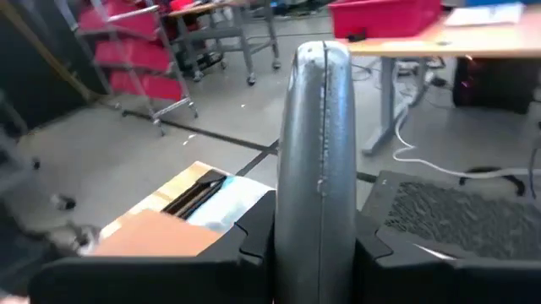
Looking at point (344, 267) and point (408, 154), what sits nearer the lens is point (344, 267).
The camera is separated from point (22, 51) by 3249 millimeters.
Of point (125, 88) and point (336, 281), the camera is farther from point (125, 88).
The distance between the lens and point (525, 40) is 1094 millimeters.
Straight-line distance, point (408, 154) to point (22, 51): 4323 millimeters.
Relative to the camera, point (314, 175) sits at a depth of 66 millimeters.
